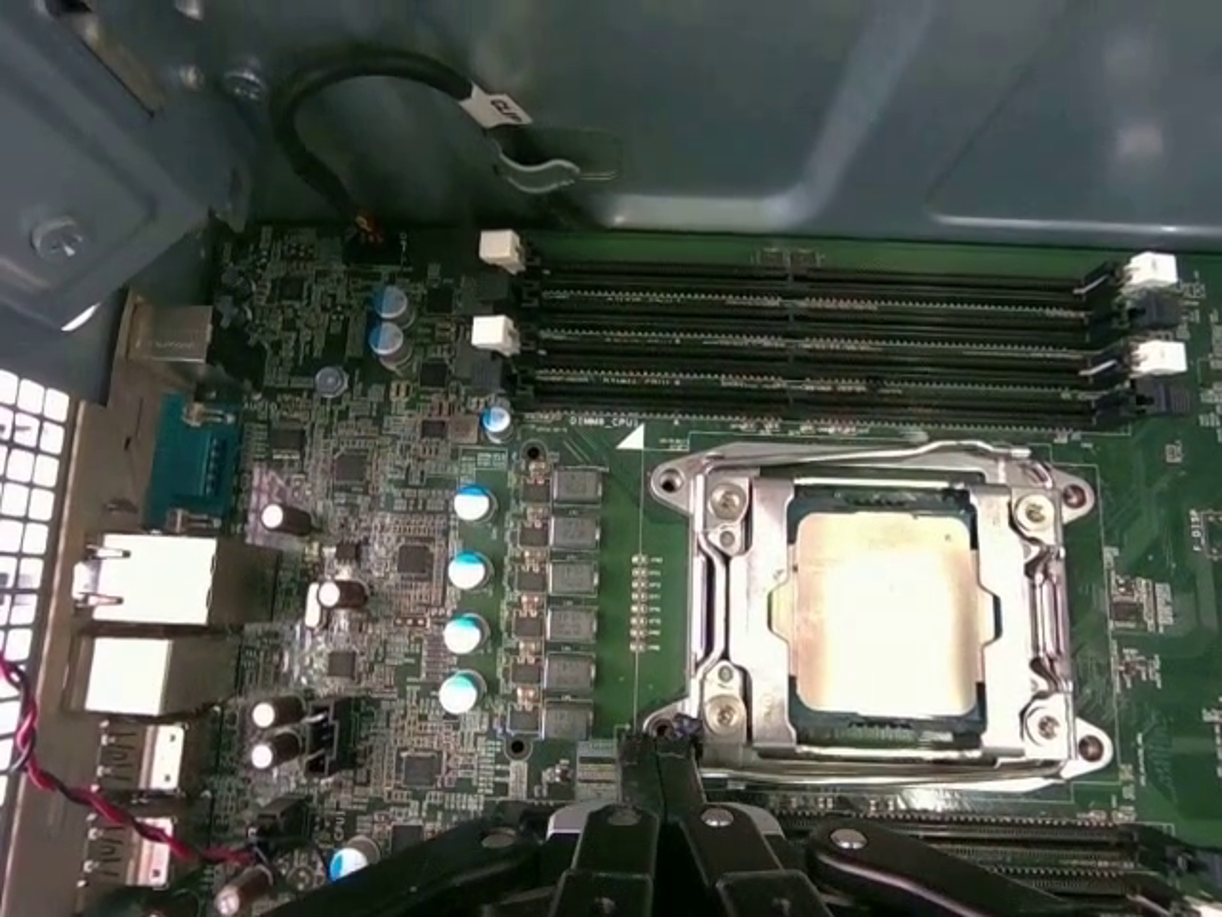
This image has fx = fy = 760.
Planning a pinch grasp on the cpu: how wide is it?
Measured across, the cpu comes to 46 mm.
